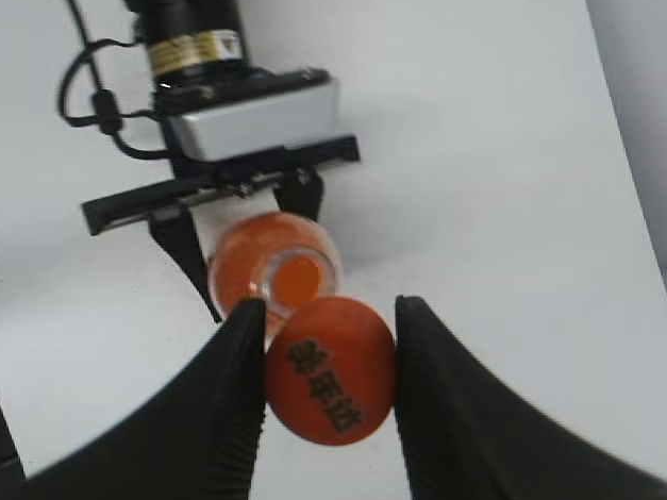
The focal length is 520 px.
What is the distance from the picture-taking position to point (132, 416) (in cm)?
7.6

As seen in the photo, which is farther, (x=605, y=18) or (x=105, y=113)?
(x=605, y=18)

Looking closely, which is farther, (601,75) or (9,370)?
(601,75)

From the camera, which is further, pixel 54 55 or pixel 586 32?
pixel 586 32

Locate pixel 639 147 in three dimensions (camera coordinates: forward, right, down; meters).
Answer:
(0.493, 0.290, -0.097)

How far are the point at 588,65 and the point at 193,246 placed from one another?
40.2 cm

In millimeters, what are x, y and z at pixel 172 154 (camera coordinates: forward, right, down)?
(269, -83, -49)

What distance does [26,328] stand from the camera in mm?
372

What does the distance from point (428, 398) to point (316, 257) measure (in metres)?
0.14

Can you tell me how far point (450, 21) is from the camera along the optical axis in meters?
0.45

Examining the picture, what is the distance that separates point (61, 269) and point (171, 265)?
75 millimetres

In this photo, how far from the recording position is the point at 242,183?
279 mm

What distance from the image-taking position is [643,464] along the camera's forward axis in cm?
47.8

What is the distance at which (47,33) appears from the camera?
0.38m

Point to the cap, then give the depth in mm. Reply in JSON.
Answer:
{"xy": [330, 369], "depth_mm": 104}

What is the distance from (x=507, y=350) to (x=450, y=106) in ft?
0.71

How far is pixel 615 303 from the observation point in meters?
0.48

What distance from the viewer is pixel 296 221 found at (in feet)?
0.79
